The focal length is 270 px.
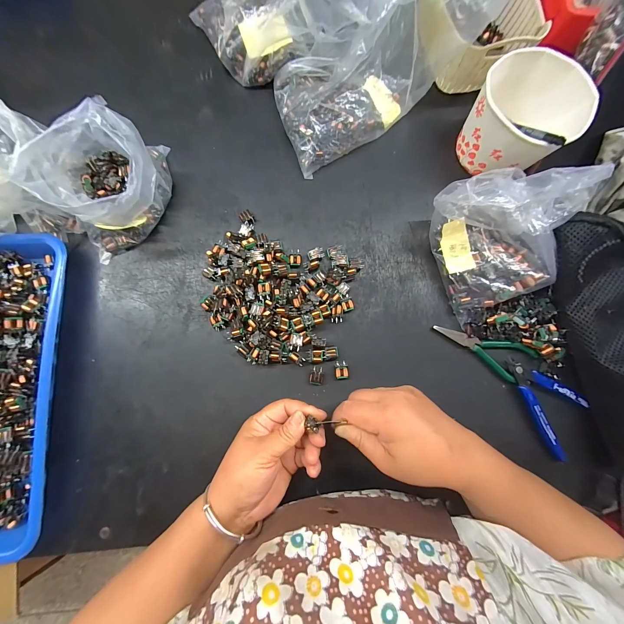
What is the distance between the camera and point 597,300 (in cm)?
29.8

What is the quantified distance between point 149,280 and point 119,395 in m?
0.138

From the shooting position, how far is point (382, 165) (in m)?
0.366

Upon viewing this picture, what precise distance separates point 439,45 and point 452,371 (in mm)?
383

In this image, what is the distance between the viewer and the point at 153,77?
37.3 cm

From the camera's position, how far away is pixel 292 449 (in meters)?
0.278

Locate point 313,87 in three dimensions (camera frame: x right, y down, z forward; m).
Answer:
(0.001, -0.288, 0.349)

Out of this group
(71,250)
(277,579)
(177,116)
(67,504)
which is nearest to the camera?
(277,579)

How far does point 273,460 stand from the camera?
0.784ft

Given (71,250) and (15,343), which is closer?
(15,343)

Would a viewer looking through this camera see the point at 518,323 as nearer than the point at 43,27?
Yes

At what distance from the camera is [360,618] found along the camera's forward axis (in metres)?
0.172

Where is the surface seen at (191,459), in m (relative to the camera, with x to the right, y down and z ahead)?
(-0.136, 0.167, 0.306)

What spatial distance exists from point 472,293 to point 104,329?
444 mm

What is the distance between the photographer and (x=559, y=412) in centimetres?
32.3

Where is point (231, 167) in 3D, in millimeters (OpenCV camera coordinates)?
(-106, -191, 358)

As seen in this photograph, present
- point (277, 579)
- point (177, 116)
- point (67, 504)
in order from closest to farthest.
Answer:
point (277, 579) < point (67, 504) < point (177, 116)

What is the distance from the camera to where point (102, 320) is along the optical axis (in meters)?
0.329

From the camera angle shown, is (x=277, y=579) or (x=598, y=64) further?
(x=598, y=64)

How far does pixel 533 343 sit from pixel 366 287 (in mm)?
202

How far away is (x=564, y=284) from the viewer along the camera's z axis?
1.006 ft

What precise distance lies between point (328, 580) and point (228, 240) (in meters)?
0.332

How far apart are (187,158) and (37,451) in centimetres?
37.1
